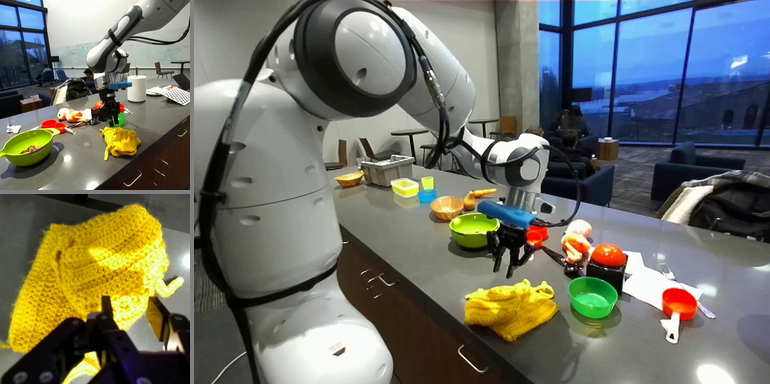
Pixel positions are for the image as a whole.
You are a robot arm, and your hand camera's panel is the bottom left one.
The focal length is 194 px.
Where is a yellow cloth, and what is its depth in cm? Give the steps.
Location: (96, 273)
Edge pixels: (18, 294), (167, 258)
Apparent size = √((167 - 18)² + (294 - 258)²) = 153 px
True size ≈ 18.1 cm
Distance from the camera = focal length · true size / apparent size = 194 · 18.1 / 153 = 23.0 cm
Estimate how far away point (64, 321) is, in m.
0.120
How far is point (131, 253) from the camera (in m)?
0.217
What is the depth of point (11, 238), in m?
0.255
